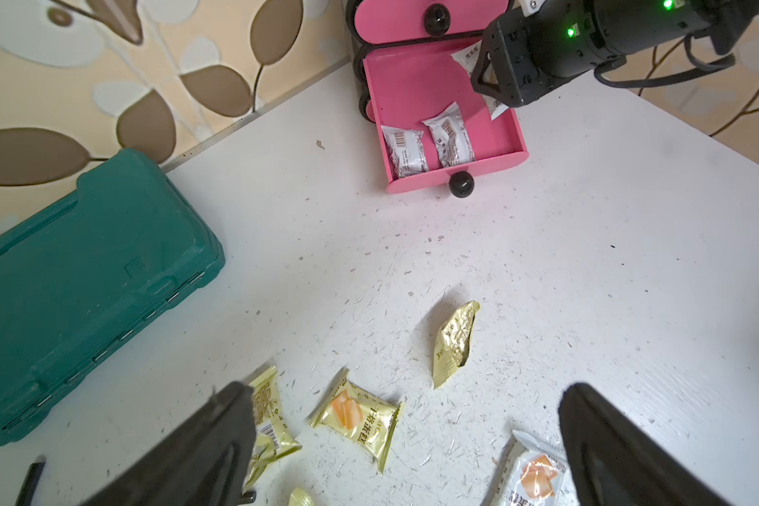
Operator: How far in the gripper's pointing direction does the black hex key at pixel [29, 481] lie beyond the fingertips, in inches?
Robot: 3.5
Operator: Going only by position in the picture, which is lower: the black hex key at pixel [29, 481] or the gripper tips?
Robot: the black hex key at pixel [29, 481]
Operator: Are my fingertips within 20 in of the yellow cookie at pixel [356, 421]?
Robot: yes
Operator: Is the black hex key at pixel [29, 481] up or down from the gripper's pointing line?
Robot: down
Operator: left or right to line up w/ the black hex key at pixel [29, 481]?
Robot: left
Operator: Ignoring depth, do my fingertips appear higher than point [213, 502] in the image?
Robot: yes
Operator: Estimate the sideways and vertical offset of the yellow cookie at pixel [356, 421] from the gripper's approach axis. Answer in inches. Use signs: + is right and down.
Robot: [-1.9, 7.9]
